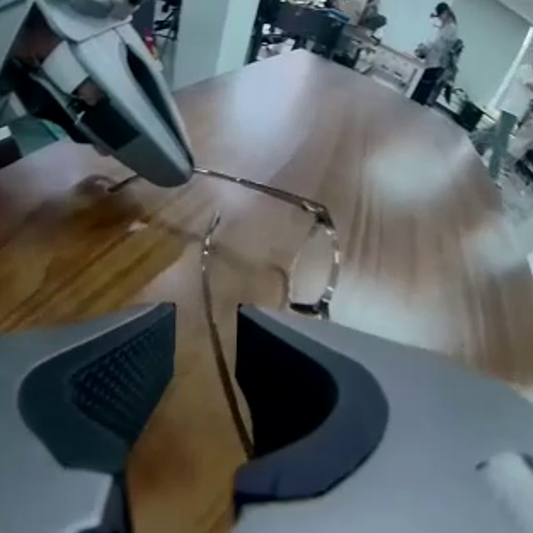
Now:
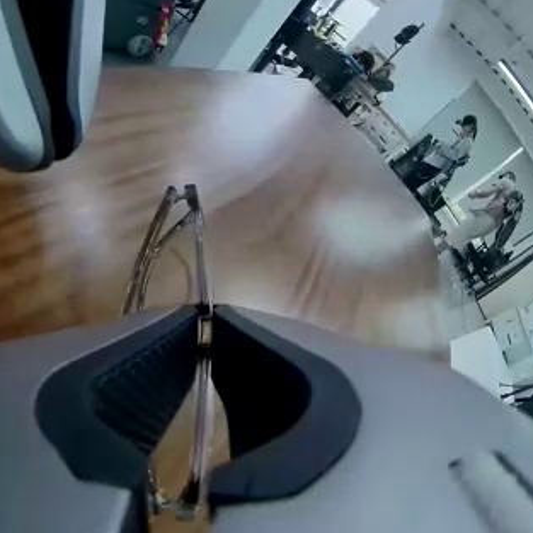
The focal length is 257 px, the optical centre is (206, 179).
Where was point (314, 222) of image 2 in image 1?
[351, 176]
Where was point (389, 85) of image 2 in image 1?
[381, 20]
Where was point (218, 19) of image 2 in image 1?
[199, 27]
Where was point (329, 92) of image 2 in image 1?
[327, 51]
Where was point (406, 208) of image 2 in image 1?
[442, 134]
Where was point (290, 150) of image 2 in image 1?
[308, 119]
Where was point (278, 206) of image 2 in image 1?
[314, 170]
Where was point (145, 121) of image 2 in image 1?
hidden
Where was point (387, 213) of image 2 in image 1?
[424, 145]
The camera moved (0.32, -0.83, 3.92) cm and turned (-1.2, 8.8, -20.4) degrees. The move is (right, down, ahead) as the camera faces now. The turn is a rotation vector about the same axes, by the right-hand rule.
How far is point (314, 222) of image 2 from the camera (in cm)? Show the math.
Same point in image 1: (351, 176)
Lens distortion: too large to triangulate
Depth ≈ 26.4 cm
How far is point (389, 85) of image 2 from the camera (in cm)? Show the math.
Same point in image 1: (381, 20)
Lens distortion: too large to triangulate
Depth ≈ 218.6 cm
